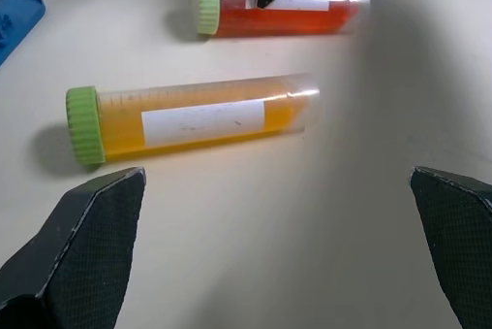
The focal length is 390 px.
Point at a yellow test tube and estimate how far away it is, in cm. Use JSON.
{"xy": [124, 123], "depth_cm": 16.2}
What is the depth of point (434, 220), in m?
0.09
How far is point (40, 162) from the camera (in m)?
0.17
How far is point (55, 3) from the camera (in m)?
0.25
